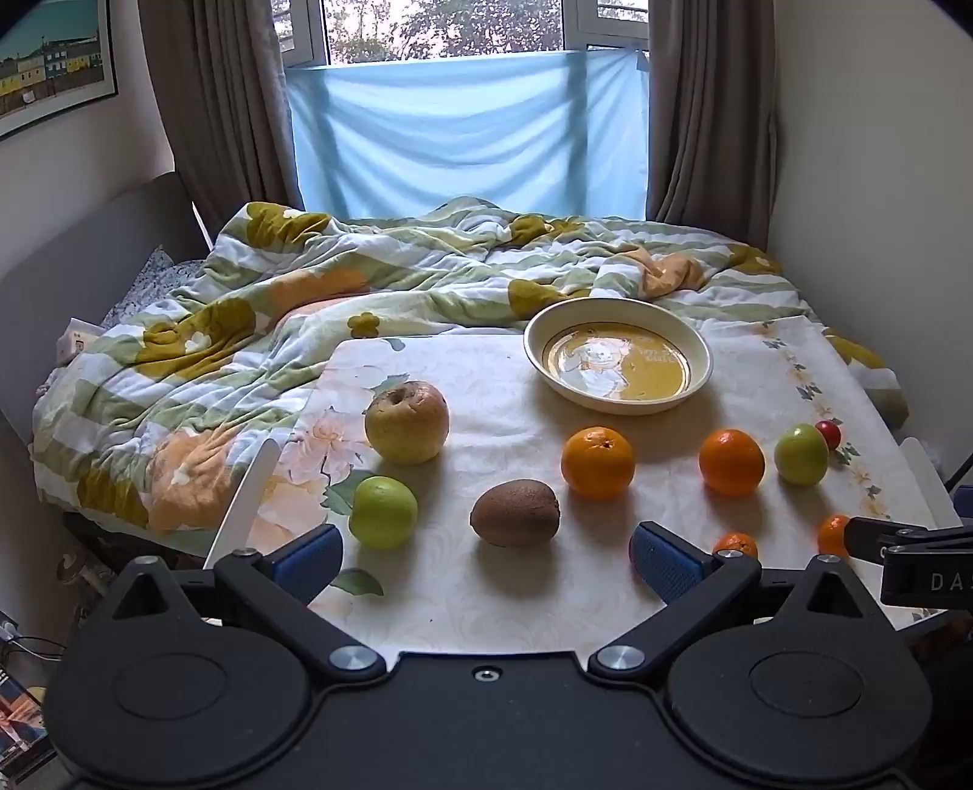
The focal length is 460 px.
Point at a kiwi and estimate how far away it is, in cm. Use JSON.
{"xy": [515, 513], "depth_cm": 29.8}
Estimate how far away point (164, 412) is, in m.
0.725
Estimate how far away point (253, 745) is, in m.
0.039
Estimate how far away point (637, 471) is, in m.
0.360
